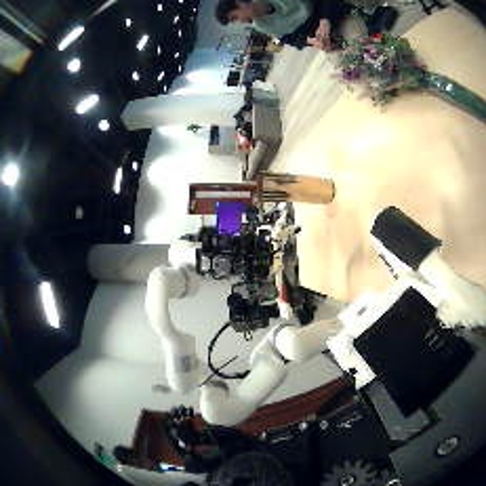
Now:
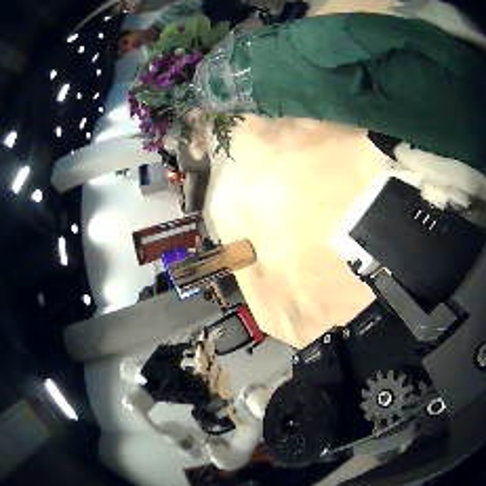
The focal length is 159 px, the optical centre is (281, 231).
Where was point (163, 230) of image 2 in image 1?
[219, 190]
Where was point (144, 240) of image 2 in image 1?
[198, 194]
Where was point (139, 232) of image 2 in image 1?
[196, 185]
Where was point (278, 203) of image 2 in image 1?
[378, 141]
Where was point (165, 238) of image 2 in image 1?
[218, 198]
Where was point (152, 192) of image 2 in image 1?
[218, 154]
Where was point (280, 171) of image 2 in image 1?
[385, 117]
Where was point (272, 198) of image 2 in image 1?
[372, 139]
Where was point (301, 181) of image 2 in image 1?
[403, 125]
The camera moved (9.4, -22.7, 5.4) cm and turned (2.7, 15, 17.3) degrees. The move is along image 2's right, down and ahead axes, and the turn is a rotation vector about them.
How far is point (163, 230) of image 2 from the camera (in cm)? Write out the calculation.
In image 1: (219, 190)
Lens distortion: too large to triangulate
Depth ≈ 368.2 cm
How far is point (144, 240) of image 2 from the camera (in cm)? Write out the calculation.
In image 1: (198, 194)
Lens distortion: too large to triangulate
Depth ≈ 338.3 cm
